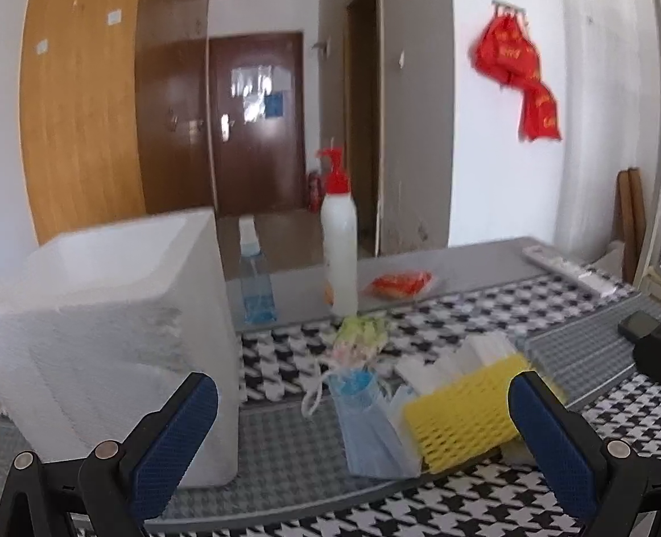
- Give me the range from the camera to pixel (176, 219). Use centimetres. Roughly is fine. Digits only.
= 29
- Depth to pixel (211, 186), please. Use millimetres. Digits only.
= 3459
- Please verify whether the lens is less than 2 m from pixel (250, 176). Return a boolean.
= false
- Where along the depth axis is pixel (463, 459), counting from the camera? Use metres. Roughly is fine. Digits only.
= 0.20
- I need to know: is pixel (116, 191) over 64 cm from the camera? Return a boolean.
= true
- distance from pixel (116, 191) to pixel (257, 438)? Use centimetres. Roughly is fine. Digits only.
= 130
